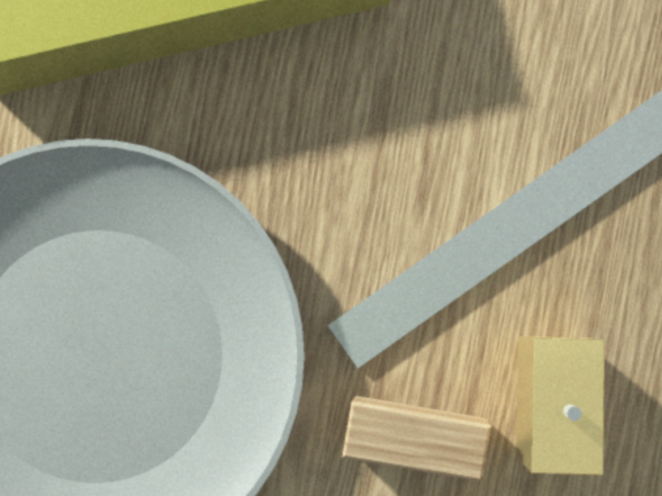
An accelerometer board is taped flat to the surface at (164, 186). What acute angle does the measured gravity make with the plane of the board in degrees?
67°
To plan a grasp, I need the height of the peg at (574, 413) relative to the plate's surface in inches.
0.4 inches
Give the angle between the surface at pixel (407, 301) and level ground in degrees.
0°
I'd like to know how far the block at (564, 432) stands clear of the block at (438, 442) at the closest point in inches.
0.7 inches
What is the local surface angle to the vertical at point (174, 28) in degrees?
1°
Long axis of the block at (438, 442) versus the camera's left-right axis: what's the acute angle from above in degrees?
10°
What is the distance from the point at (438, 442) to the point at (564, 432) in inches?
2.3 inches
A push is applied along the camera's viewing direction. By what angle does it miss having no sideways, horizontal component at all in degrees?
7°
